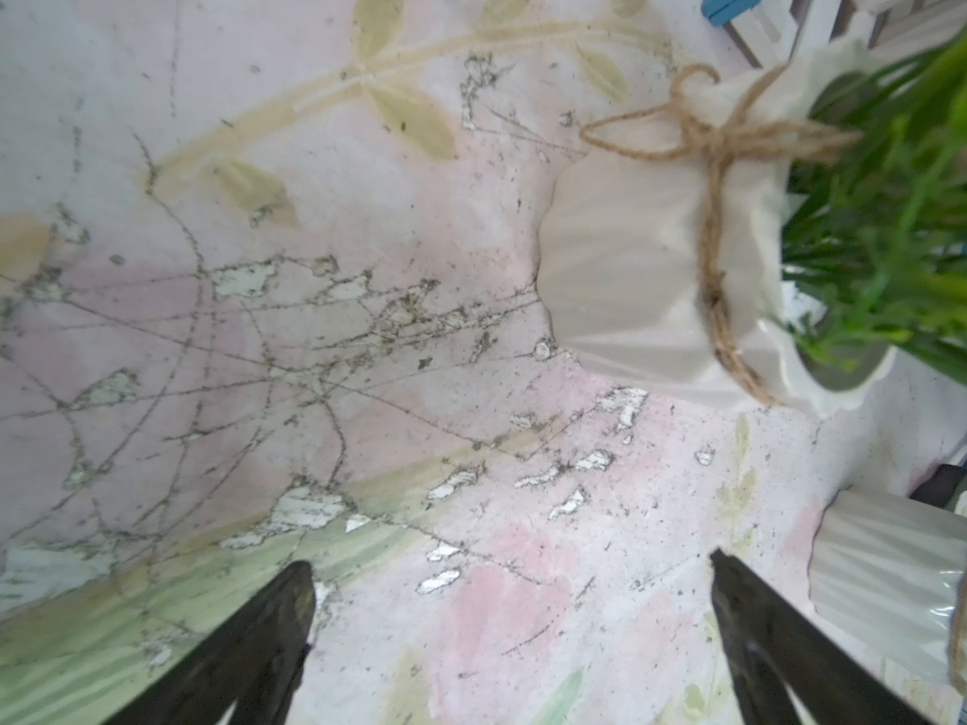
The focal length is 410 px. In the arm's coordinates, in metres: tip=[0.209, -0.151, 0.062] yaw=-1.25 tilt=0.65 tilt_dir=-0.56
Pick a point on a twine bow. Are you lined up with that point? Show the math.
Twine bow: at (806, 139)
Spot straight below the gripper: (441, 503)
Error right in the picture ≈ 0.042 m
Error up in the picture ≈ 0.089 m
Picture right, in the arm's axes = (cos(yaw), sin(yaw)) = (cos(-1.25), sin(-1.25)) = (0.315, -0.949)
Picture up, in the arm's axes = (-sin(yaw), cos(yaw)) = (0.949, 0.315)
Move = error right × picture right + error up × picture up = 0.042 × (0.315, -0.949) + 0.089 × (0.949, 0.315) = (0.098, -0.012) m
Goal = tip + move = (0.209, -0.151) + (0.098, -0.012) = (0.307, -0.163) m
Distance to move = √(0.098² + (-0.012)²) = 0.099 m
Lined up (within 0.02 m)? 0.099 ≥ 0.02, so no
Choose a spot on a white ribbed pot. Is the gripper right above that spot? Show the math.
White ribbed pot: at (894, 547)
Spot straight below the gripper: (441, 503)
Error right in the picture ≈ 0.257 m
Error up in the picture ≈ -0.066 m
Picture right, in the arm's axes = (cos(yaw), sin(yaw)) = (cos(-1.25), sin(-1.25)) = (0.315, -0.949)
Picture up, in the arm's axes = (-sin(yaw), cos(yaw)) = (0.949, 0.315)
Move = error right × picture right + error up × picture up = 0.257 × (0.315, -0.949) + (-0.066) × (0.949, 0.315) = (0.018, -0.265) m
Goal = tip + move = (0.209, -0.151) + (0.018, -0.265) = (0.227, -0.416) m
Distance to move = √(0.018² + (-0.265)²) = 0.266 m
Lined up (within 0.02 m)? 0.266 ≥ 0.02, so no
